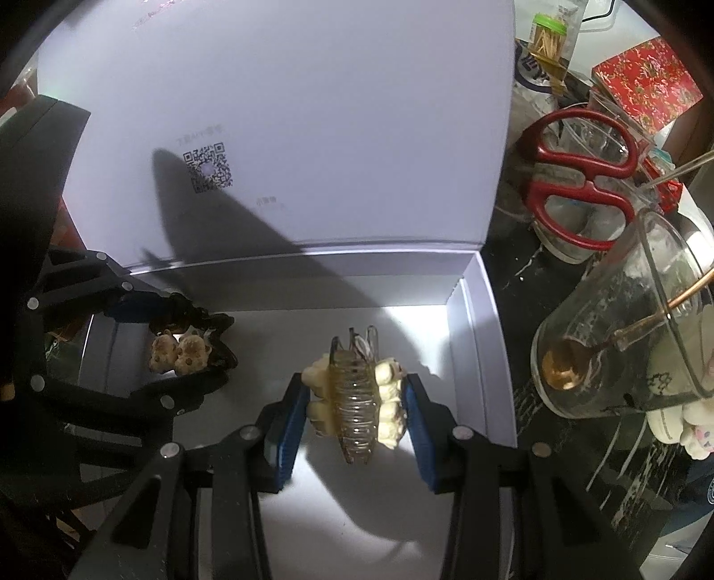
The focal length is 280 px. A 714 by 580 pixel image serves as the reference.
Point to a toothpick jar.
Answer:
(551, 35)

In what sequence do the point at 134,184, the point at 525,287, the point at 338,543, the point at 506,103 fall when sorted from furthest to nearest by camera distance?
the point at 525,287 > the point at 338,543 > the point at 134,184 > the point at 506,103

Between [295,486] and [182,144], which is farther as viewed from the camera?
[295,486]

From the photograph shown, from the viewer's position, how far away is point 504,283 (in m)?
0.17

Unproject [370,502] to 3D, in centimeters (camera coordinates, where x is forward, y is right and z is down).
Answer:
(12.0, 0.9, 10.3)

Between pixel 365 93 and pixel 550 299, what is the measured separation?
18.3cm

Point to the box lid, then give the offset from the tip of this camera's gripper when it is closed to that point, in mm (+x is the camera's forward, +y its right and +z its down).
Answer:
[290,111], offset (-57, -22, -102)

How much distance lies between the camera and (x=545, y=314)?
16.1 cm

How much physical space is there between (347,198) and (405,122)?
0.04 meters

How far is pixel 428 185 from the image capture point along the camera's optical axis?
93mm

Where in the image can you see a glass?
[595,327]

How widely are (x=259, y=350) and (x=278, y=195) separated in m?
0.10

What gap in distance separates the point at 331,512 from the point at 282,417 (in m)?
0.08

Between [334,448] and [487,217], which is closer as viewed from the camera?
[487,217]

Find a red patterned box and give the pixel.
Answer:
(646,84)

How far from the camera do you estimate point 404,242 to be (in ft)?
0.37

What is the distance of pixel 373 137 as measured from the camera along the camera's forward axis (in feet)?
0.26

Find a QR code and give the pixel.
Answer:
(209, 166)

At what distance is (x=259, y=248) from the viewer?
0.380 feet

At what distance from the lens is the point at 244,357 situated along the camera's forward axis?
15.7cm

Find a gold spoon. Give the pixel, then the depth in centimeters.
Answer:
[566,364], 11.1 centimeters

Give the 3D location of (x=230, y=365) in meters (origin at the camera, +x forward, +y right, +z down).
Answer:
(0.137, -0.068, 0.031)

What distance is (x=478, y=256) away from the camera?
0.11 metres
